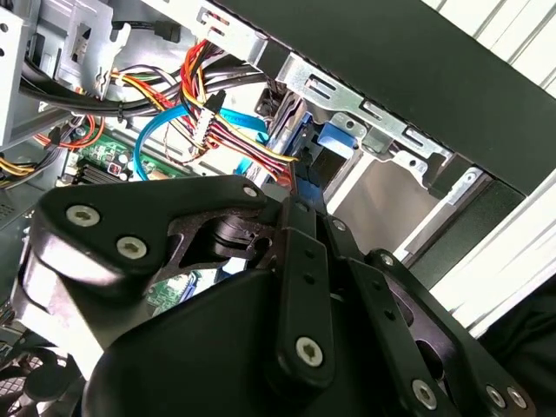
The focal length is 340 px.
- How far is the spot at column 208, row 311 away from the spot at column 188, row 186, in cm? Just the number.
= 4.1
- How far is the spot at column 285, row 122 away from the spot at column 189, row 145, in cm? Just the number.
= 14.7
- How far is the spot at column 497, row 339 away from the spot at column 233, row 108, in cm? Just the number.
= 45.7
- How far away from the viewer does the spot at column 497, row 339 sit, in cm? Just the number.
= 46.0
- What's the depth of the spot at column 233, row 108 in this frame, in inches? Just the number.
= 12.2
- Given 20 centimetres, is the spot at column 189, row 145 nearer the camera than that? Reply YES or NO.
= NO
